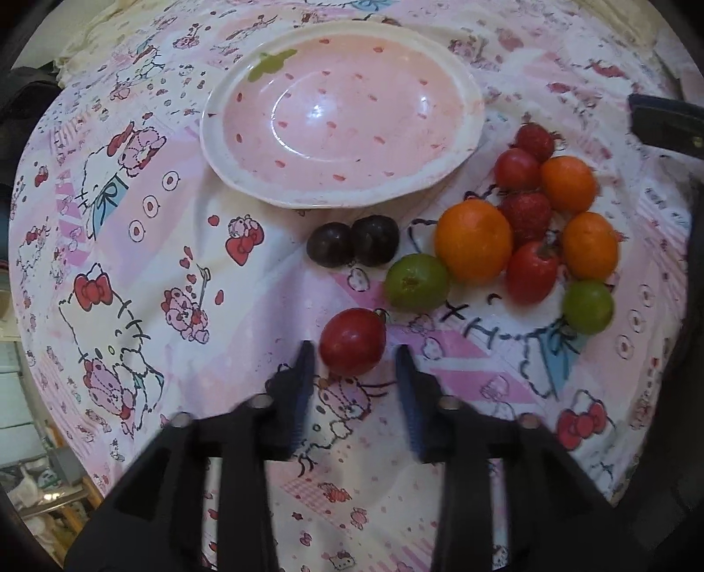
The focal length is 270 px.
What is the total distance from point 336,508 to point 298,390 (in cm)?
10.8

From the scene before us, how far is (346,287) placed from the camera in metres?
0.142

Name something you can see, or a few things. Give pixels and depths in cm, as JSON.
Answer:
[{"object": "pink strawberry-shaped plate", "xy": [229, 149], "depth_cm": 14.7}, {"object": "green fruit", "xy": [417, 281], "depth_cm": 12.3}, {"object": "red plum", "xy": [352, 341], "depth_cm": 10.7}]

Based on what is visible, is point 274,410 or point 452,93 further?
point 452,93

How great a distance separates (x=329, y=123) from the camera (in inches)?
6.52

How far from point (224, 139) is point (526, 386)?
0.232 meters

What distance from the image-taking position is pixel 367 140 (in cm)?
16.3

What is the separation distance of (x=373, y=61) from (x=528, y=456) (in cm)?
26.1

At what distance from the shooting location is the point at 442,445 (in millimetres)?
60

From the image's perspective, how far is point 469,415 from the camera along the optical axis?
6.7cm

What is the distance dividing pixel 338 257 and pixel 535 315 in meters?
0.111

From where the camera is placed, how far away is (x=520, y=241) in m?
0.125

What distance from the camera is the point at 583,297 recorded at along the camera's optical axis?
10.5cm

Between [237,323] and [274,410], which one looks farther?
[237,323]

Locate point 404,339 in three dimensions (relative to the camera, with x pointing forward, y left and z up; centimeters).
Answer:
(13.6, -2.6, -2.9)

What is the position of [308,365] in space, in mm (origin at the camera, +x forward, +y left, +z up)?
(99, 17, -32)

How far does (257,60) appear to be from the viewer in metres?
0.158

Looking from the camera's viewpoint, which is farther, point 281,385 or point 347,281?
point 347,281
